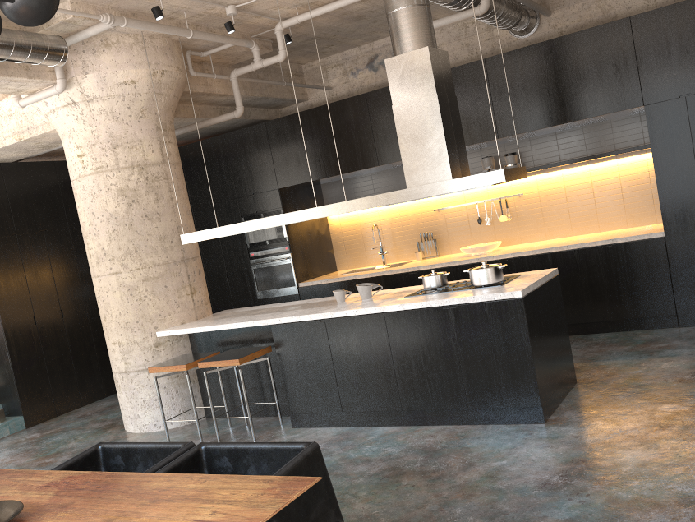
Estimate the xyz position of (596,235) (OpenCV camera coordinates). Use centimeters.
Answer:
(274, -28, 801)

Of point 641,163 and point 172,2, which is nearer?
point 172,2

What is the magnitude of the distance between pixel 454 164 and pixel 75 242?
558cm

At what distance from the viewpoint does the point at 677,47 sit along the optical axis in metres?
6.74

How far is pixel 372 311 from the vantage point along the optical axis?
220 inches

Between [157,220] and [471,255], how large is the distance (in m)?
3.66

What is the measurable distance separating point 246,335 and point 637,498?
388cm

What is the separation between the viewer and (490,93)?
7.67m

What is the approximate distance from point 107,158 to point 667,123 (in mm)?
5260

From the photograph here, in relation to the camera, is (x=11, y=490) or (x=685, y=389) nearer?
(x=11, y=490)

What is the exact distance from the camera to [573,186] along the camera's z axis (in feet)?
27.5

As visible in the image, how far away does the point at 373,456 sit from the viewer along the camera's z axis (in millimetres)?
5047

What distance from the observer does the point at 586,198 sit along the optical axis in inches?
327

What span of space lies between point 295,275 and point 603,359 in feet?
13.6

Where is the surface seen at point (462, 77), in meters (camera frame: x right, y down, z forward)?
(1.23, -1.95, 7.79)

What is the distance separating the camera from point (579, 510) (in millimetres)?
3651

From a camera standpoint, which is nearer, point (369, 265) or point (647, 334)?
point (647, 334)

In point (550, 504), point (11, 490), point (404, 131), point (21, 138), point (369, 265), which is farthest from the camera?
point (369, 265)

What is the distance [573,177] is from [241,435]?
477cm

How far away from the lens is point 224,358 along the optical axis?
6072mm

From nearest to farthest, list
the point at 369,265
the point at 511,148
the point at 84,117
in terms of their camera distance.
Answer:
1. the point at 84,117
2. the point at 511,148
3. the point at 369,265

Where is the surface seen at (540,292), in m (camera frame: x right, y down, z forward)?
(1.42, 0.23, 5.34)

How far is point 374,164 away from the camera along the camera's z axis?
8.47 metres
